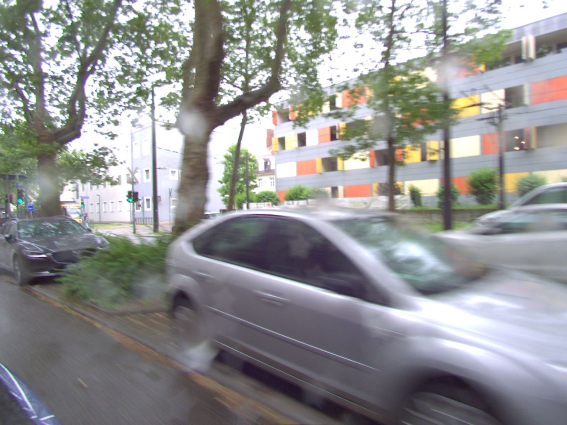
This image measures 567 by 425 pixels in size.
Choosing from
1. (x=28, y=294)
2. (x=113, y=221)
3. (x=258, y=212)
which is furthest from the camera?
(x=113, y=221)

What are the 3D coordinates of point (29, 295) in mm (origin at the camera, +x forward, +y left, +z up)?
(7762, 5377, -1716)

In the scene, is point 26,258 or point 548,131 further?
point 548,131

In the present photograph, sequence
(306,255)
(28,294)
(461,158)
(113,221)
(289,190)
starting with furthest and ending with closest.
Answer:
(113,221) → (289,190) → (461,158) → (28,294) → (306,255)

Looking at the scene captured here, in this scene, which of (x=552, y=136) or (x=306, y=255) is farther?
(x=552, y=136)

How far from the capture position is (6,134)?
56.4ft

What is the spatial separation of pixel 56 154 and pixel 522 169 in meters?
25.6

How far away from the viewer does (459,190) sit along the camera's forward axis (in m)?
24.9

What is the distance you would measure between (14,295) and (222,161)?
47454 millimetres

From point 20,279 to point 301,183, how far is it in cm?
2898

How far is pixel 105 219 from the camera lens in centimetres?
5907

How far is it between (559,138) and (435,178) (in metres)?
7.81

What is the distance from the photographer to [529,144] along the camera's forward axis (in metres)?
21.9

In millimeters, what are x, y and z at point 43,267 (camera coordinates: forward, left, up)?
(7764, 5087, -1138)

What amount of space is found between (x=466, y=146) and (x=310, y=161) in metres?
14.4

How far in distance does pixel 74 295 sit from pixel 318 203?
22.1 m

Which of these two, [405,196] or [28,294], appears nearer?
[28,294]

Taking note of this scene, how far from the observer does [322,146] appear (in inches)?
1318

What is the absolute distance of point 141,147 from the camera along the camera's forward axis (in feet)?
164

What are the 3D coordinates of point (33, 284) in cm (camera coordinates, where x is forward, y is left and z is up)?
(764, 521, -145)

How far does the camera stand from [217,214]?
53.4 metres

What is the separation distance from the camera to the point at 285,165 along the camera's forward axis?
36.9m

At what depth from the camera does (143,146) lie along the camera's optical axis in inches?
1949
